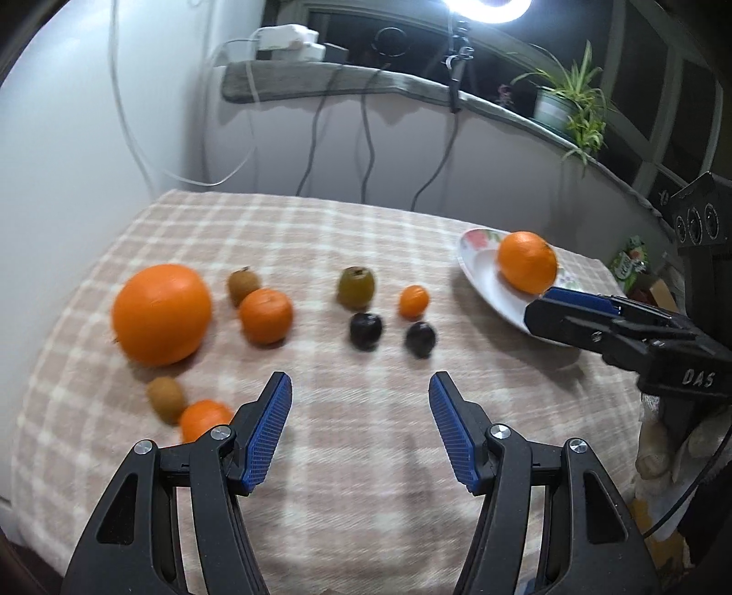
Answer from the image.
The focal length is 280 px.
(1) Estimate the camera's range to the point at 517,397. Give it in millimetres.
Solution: About 186 millimetres.
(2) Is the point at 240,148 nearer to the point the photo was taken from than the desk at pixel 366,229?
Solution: no
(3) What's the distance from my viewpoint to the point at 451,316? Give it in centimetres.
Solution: I'd estimate 24.0 centimetres.
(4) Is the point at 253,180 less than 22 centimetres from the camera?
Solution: no
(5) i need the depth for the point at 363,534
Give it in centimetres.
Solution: That's 11.0 centimetres.
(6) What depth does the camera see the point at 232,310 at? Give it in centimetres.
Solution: Around 20.3 centimetres.
